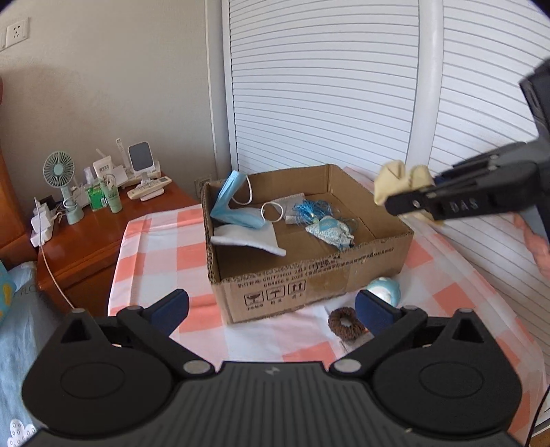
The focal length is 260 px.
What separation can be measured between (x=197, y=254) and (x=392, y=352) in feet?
1.165

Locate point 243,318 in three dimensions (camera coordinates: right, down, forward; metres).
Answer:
(-0.033, 0.101, 0.278)

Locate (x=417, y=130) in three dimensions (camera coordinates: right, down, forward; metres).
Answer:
(0.283, -0.193, 0.415)

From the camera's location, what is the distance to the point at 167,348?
66 millimetres

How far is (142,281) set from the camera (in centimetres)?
33.3

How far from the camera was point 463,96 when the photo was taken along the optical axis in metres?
0.312

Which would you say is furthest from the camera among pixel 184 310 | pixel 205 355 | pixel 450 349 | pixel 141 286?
pixel 141 286

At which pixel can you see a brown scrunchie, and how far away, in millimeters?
(345, 323), 261 millimeters

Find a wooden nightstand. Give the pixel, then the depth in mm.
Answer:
(86, 241), 503 mm

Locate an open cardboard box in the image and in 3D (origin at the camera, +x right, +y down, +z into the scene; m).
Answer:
[309,275], at (0.039, 0.048, 0.265)

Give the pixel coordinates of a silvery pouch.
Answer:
[328, 232]

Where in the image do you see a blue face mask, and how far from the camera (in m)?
(238, 213), 0.408 m

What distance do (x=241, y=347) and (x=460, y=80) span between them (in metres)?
0.536

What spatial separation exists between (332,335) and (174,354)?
23.9 cm

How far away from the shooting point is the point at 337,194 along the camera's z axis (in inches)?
18.81

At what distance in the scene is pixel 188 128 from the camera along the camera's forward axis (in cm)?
90.3

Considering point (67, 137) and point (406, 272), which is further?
point (67, 137)

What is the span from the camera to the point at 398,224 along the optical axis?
1.025ft

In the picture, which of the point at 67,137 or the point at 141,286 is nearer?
the point at 141,286

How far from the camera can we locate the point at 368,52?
440mm

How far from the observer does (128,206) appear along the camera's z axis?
2.040 ft

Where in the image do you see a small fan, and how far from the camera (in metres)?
[62,172], 0.507 metres

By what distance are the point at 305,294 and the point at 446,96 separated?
424 millimetres
